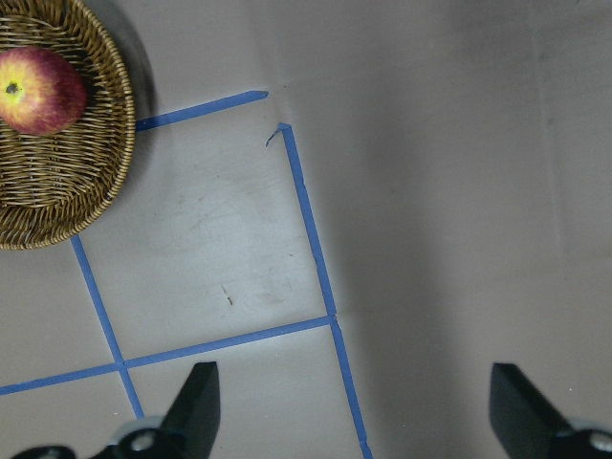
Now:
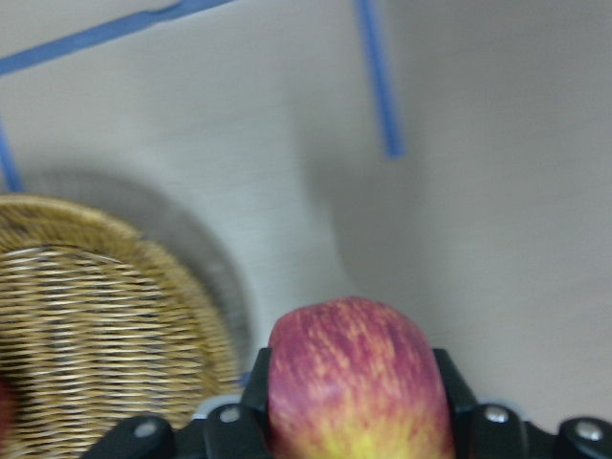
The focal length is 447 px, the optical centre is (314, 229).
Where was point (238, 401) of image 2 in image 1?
on the gripper
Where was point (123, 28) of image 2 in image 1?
out of view
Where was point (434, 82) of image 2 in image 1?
out of view
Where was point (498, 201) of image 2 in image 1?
out of view
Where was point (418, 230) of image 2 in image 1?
out of view
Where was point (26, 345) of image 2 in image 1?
out of view
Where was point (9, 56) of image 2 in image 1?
out of view
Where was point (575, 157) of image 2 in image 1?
out of view
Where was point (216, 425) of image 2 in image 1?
on the gripper
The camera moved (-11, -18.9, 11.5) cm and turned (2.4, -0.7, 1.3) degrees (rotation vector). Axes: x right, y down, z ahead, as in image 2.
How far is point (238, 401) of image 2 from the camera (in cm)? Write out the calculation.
Same point in image 1: it moves with the camera, so can't triangulate
Depth ≈ 11.6 cm
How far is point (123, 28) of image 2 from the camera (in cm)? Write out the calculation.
Same point in image 1: out of view, so can't triangulate
Depth ≈ 27.0 cm
